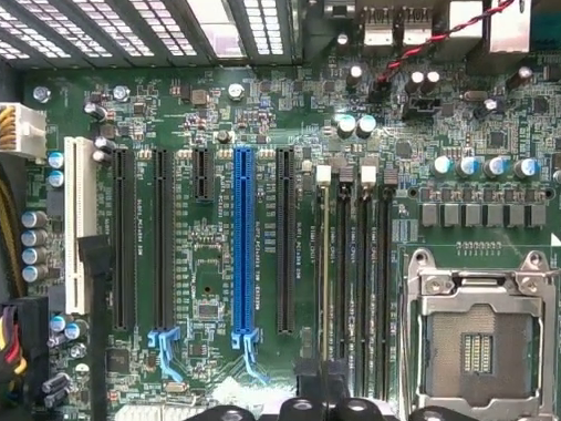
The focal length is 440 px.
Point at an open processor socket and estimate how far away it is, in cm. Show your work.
Pixel: (478, 349)
Endpoints: (415, 344), (556, 346)
Apparent span = sqrt((556 - 415)^2 + (346 - 344)^2) = 141 px
Physical span: about 7.0 cm
Distance = focal length * physical span / apparent span = 440 * 7.0 / 141 = 21.8 cm
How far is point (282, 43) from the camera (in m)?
0.193
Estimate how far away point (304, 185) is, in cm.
21.7
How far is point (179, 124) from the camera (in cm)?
22.0
